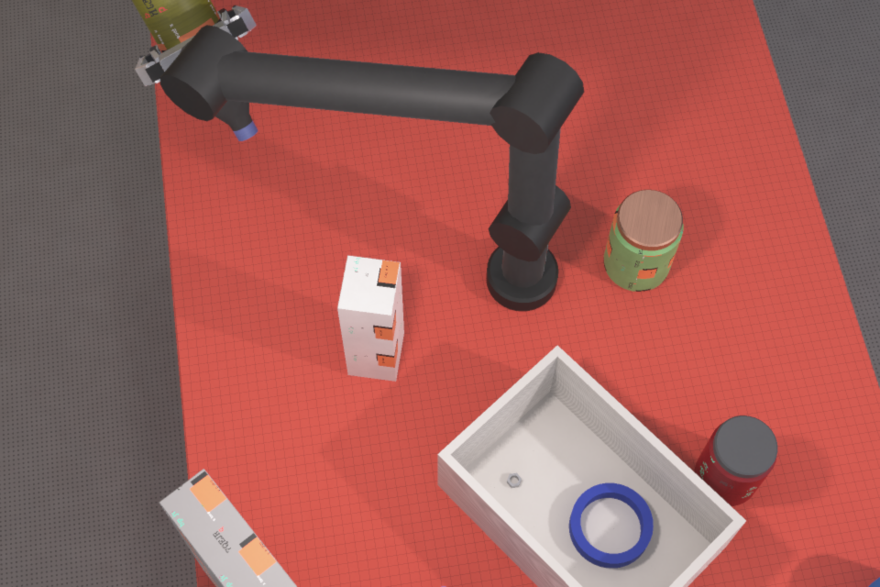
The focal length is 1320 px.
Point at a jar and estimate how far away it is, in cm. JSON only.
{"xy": [643, 240], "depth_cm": 164.8}
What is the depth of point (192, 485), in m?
1.347
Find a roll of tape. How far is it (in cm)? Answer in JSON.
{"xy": [626, 498], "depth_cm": 161.8}
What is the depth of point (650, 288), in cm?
175.2
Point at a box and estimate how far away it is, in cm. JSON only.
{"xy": [371, 317], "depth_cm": 153.3}
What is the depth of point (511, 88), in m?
1.372
